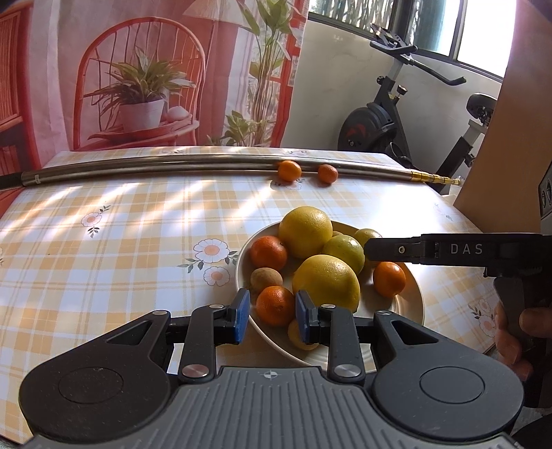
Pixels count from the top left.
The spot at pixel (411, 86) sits 1.174m from the camera.
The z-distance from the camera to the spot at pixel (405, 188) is 0.523m.
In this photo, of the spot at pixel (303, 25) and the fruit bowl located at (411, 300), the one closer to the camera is the fruit bowl located at (411, 300).
